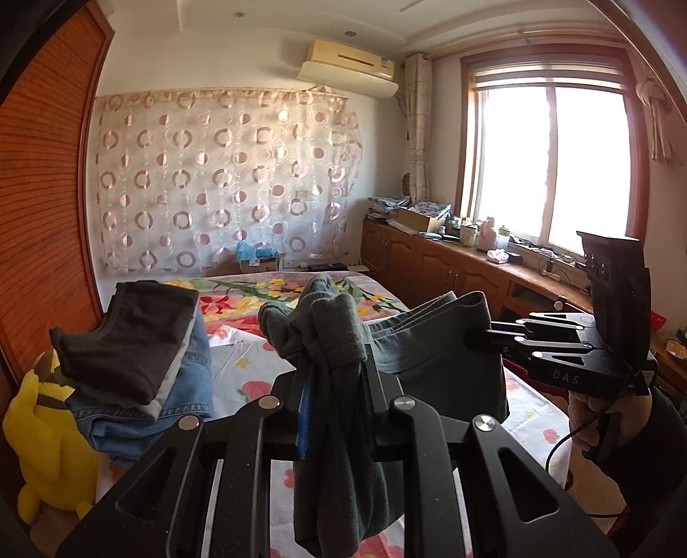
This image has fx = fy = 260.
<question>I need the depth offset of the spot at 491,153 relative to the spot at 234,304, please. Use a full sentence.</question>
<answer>The extra depth of the spot at 491,153 over the spot at 234,304 is 1.2 feet.</answer>
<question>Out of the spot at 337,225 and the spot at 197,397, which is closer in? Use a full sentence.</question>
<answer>Comparing the spot at 337,225 and the spot at 197,397, the smaller distance from the camera belongs to the spot at 197,397.</answer>
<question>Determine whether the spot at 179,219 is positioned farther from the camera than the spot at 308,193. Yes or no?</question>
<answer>No</answer>
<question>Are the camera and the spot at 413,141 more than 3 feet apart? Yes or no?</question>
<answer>Yes</answer>
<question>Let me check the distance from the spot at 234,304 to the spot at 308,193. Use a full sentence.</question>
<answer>The distance of the spot at 234,304 from the spot at 308,193 is about 3.7 feet.</answer>
